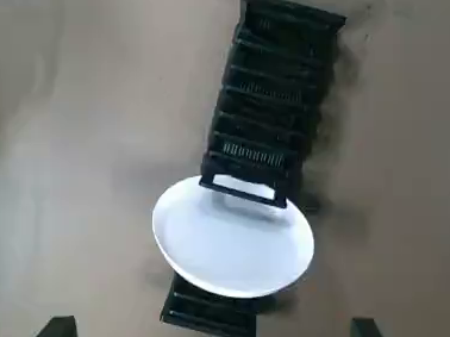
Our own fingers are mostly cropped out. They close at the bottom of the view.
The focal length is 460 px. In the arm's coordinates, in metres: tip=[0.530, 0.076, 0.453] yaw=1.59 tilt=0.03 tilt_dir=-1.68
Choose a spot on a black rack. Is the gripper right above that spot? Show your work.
Black rack: pixel (270, 99)
Going straight down, the gripper lands at: (246, 167)
Gap right in the image ≈ 0.030 m
Gap up in the image ≈ 0.082 m
Image right, in the arm's axes = (cos(yaw), sin(yaw)) = (cos(1.59), sin(1.59)) = (-0.019, 1.000)
Image up, in the arm's axes = (-sin(yaw), cos(yaw)) = (-1.000, -0.019)
Move = gap right × image right + gap up × image up = 0.030 × (-0.019, 1.000) + 0.082 × (-1.000, -0.019) = (-0.083, 0.028) m
Goal = tip + move = (0.530, 0.076) + (-0.083, 0.028) = (0.447, 0.104) m
Length of the move = √((-0.083)² + 0.028²) = 0.088 m
Lined up (within 0.02 m)? 0.088 ≥ 0.02, so no
